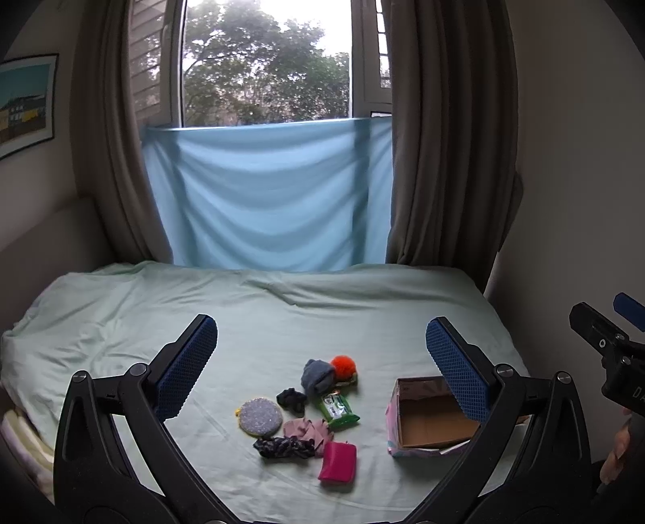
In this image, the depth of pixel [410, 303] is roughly 0.849 m.
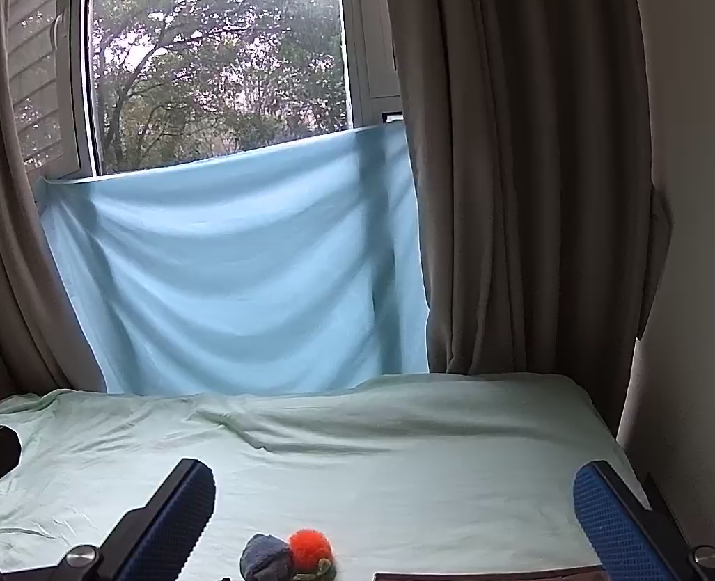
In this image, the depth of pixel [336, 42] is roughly 1.027 m.
